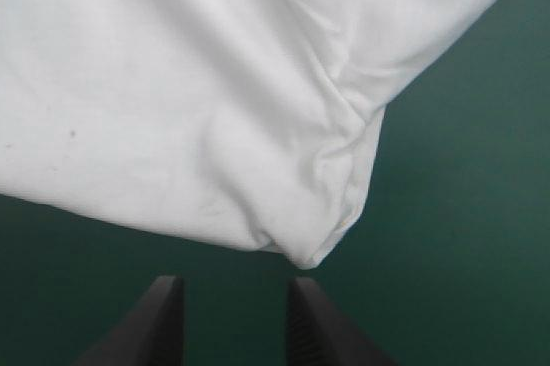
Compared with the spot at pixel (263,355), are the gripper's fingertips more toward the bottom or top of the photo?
The gripper's fingertips are nearer the top of the photo than the spot at pixel (263,355).
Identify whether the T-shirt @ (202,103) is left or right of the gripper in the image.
Left.
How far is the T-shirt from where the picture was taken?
Maybe 19.7 centimeters.
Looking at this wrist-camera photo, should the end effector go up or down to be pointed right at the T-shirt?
Head up to aim at the T-shirt.
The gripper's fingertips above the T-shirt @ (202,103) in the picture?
No.
